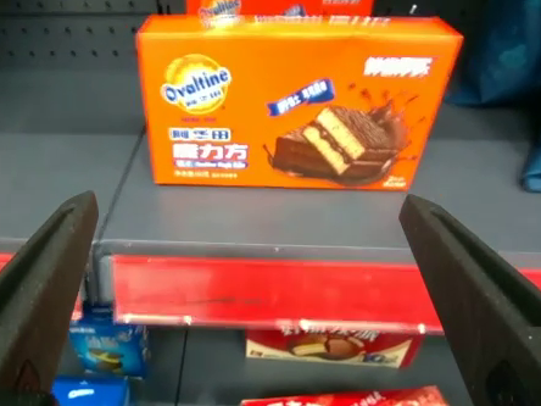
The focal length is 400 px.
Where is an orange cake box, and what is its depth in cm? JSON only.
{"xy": [291, 101], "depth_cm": 23.9}
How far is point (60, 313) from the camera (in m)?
0.09
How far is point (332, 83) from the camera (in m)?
0.23
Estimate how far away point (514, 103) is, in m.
0.36
